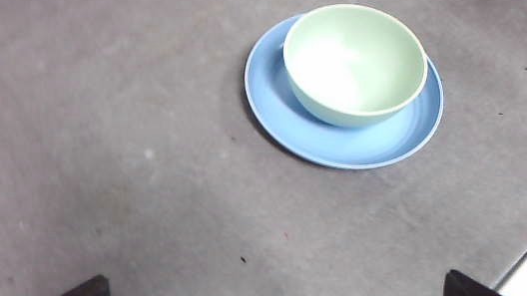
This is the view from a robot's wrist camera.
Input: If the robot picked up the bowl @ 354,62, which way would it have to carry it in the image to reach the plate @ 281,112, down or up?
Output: Down.
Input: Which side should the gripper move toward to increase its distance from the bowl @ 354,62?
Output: Left.
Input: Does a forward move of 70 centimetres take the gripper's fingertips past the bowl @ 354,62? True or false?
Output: True.
